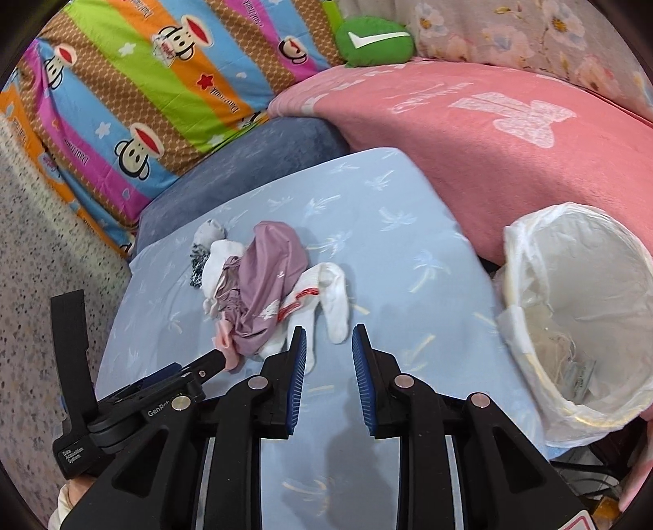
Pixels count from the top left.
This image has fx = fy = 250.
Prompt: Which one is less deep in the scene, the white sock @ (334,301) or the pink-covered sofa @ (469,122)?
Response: The white sock

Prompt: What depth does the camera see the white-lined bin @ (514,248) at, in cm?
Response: 18.9 centimetres

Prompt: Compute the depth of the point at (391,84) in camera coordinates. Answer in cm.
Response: 53.8 centimetres

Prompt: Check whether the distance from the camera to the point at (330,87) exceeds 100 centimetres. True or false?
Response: False

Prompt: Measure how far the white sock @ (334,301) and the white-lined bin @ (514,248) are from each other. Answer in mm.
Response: 179 millimetres

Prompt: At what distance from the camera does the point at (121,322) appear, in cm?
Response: 39.3 centimetres

